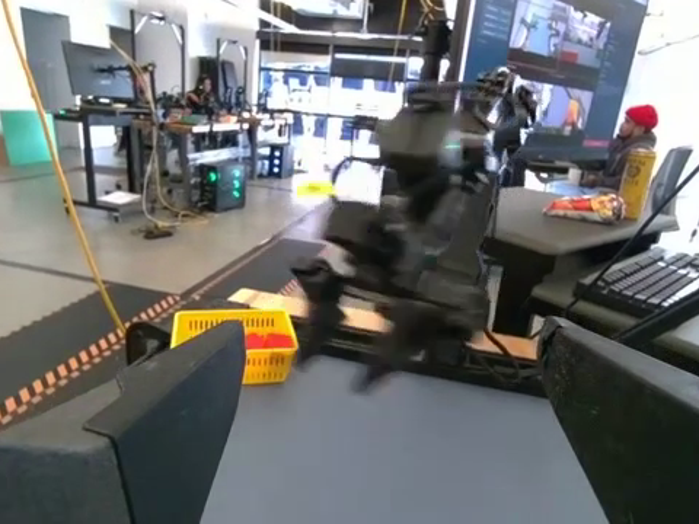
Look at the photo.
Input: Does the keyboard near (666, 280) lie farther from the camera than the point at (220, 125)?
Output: No
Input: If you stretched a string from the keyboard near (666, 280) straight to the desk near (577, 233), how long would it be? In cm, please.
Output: 17.2
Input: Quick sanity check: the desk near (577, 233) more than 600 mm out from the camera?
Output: Yes
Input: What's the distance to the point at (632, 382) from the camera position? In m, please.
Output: 0.076
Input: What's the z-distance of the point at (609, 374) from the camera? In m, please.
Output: 0.081
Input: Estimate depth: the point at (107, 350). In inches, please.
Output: 85.2
